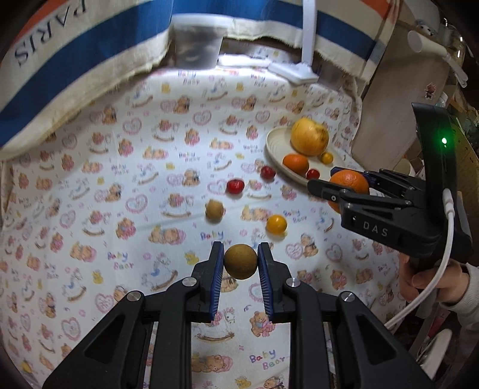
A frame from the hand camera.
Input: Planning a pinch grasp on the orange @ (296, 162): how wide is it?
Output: Around 47 mm, I'd say.
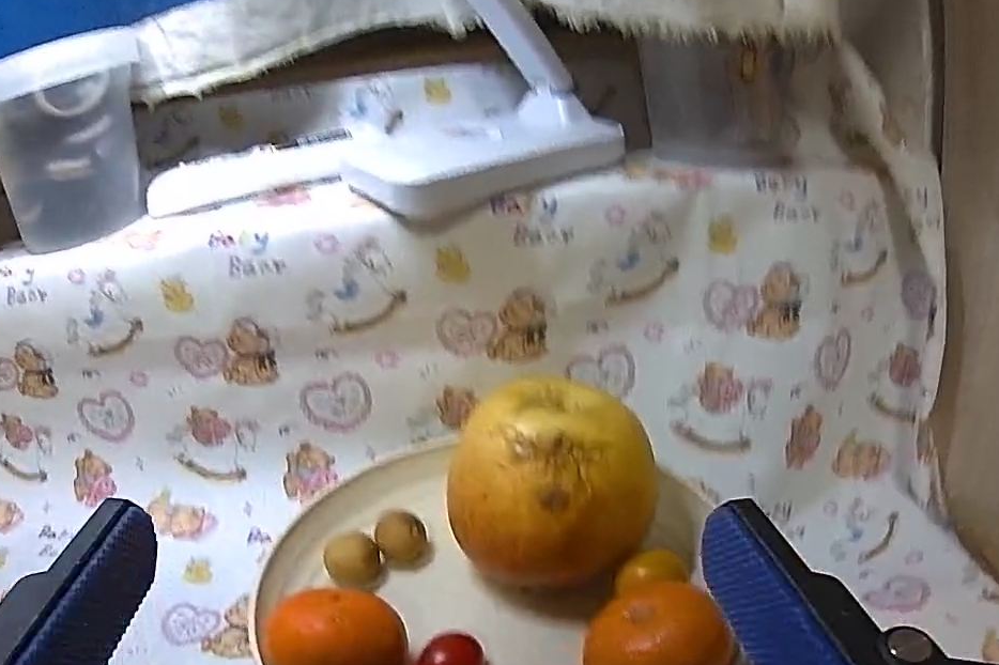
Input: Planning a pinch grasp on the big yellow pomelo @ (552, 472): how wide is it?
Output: Around 81 mm, I'd say.
